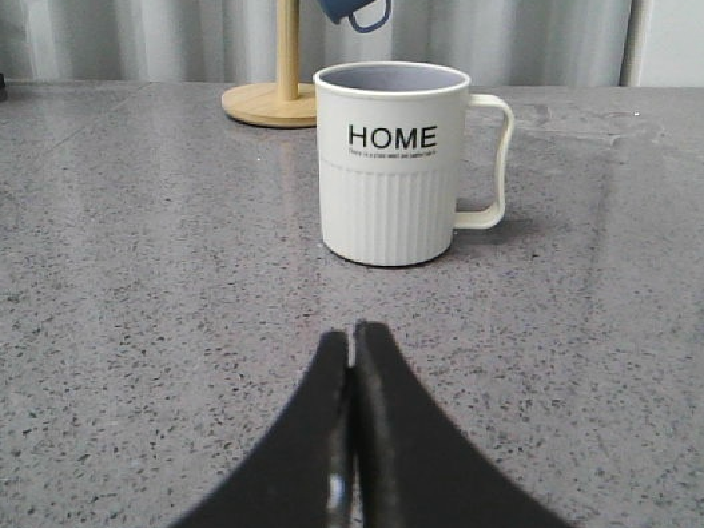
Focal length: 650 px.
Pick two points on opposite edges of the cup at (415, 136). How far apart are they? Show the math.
Actual span ~ 11.3 cm
Opposite edges: (412, 62), (421, 261)
Apparent span = sqrt((421 - 412)**2 + (261 - 62)**2) = 199 px
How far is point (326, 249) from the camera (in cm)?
36.3
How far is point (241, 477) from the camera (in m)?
0.071
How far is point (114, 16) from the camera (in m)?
0.764
